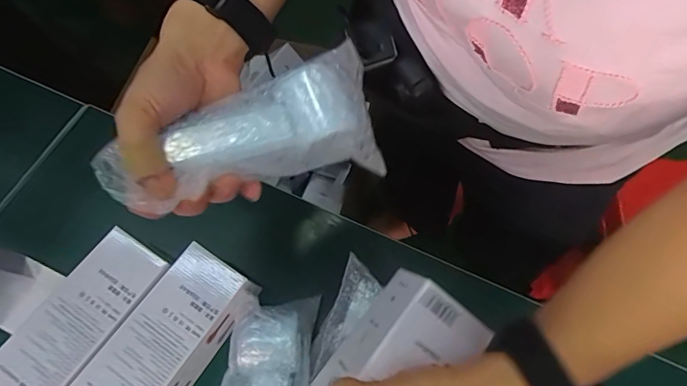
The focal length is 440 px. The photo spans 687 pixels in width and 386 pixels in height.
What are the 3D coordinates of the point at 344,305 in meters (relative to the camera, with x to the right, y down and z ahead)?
(0.003, 0.113, 0.457)

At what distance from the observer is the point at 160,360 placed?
0.426 m

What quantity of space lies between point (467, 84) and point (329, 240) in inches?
12.27

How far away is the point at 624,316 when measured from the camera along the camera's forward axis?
9.91 inches

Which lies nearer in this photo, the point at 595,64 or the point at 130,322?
the point at 595,64

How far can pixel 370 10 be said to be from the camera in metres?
0.388

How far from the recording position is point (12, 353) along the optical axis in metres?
0.429

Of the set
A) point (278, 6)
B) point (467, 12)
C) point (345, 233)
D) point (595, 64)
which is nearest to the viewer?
point (595, 64)

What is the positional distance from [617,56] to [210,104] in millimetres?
248

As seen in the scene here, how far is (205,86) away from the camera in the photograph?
0.310m

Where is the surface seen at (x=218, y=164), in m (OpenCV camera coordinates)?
(-0.079, -0.019, 0.290)

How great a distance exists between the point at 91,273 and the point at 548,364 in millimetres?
408

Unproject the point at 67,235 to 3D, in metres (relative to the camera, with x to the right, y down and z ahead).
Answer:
(-0.349, 0.052, 0.603)

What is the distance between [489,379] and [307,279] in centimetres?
34.9

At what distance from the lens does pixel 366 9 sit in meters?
0.391

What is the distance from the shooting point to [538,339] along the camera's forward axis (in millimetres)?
306

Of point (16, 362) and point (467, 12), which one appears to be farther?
point (16, 362)

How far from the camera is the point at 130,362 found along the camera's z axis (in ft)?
1.400

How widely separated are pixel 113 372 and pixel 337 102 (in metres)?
0.321

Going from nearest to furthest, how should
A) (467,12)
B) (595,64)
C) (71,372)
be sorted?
(595,64) → (467,12) → (71,372)

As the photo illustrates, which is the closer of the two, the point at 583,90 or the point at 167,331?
the point at 583,90

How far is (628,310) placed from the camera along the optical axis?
0.824 feet

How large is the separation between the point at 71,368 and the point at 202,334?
0.111 metres
